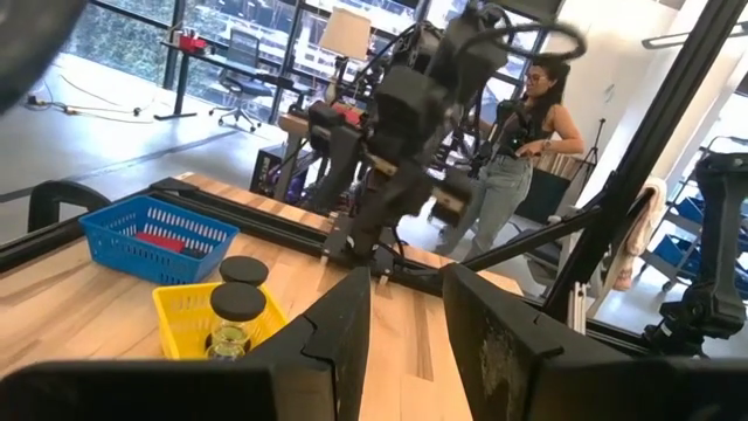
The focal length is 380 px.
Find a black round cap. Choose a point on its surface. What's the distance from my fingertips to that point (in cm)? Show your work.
Where the fingertips would meet: at (411, 280), depth: about 11.0 cm
Black round cap: at (237, 298), depth: about 32.4 cm
Forward = object depth - fingertip depth = 32.4 - 11.0 = 21.4 cm
Right of the fingertips: about -12.9 cm
Down from the fingertips: about 5.4 cm
Distance = sqrt(forward^2 + right^2 + down^2) = sqrt(21.4^2 + (-12.9)^2 + 5.4^2) = 25.6 cm
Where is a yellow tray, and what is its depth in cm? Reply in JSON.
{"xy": [188, 316], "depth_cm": 38.7}
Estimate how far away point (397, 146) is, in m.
0.356
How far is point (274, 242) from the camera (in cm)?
65.2
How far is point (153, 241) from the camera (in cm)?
51.6
